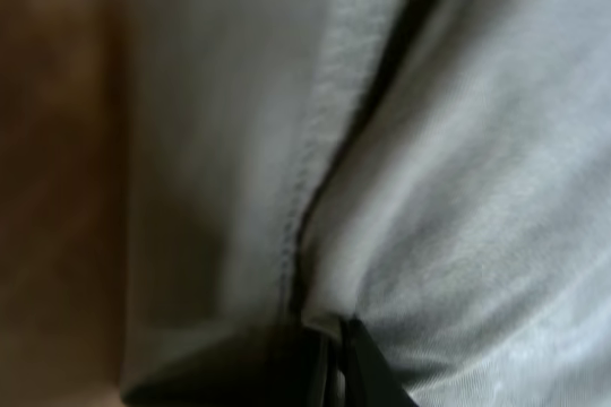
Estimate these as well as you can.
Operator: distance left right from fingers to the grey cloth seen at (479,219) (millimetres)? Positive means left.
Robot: -41
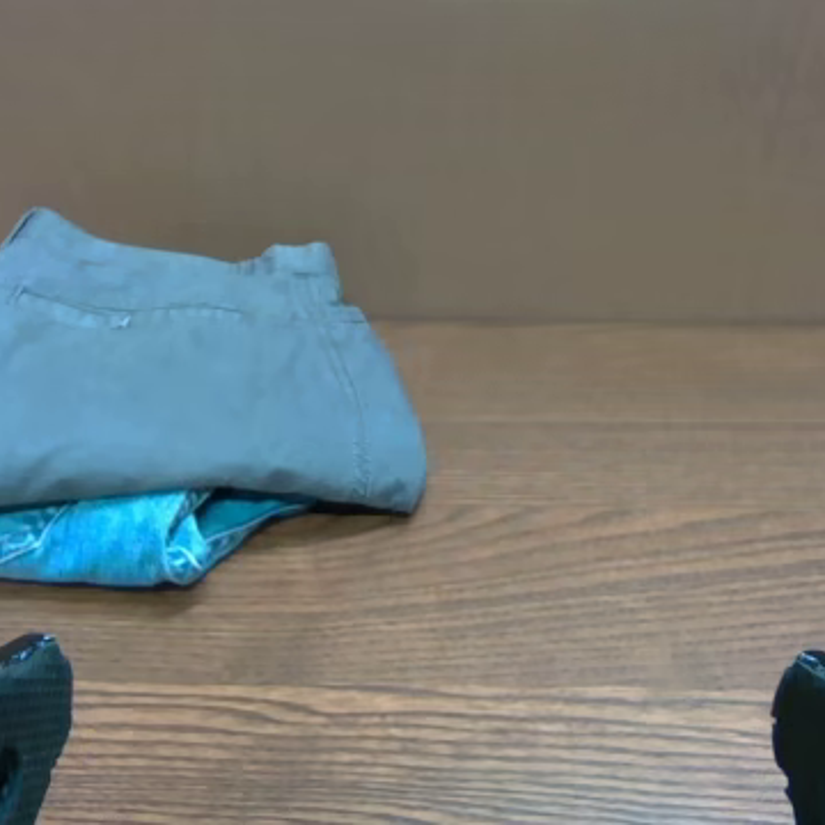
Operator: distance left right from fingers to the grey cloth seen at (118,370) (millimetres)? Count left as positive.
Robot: 155
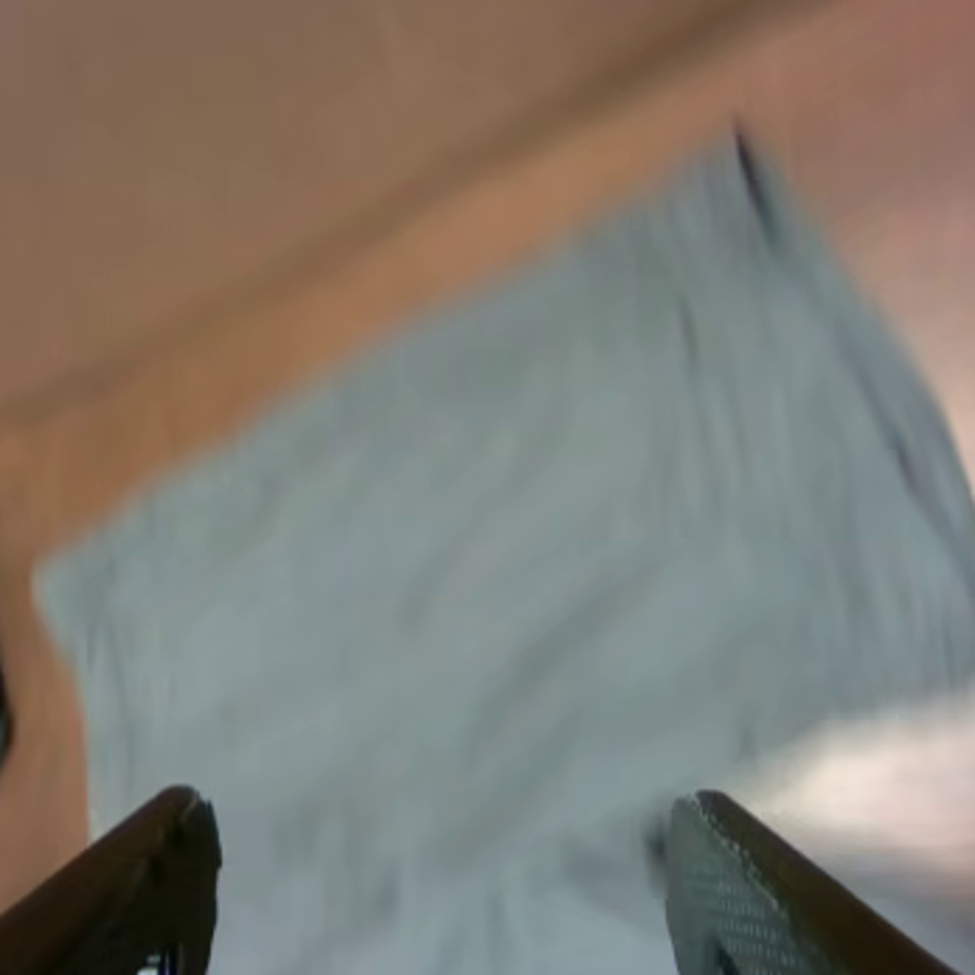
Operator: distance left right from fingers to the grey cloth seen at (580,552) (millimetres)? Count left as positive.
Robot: -67
